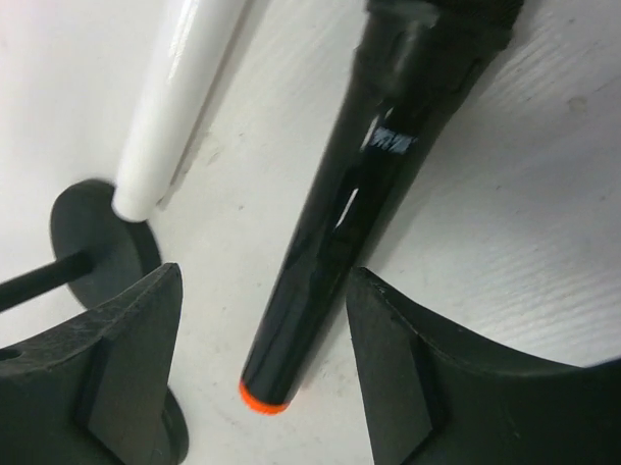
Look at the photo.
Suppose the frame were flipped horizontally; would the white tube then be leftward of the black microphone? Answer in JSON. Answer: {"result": "no"}
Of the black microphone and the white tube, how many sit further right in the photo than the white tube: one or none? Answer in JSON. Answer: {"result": "one"}
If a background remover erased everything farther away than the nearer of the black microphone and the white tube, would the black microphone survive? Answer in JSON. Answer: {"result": "yes"}
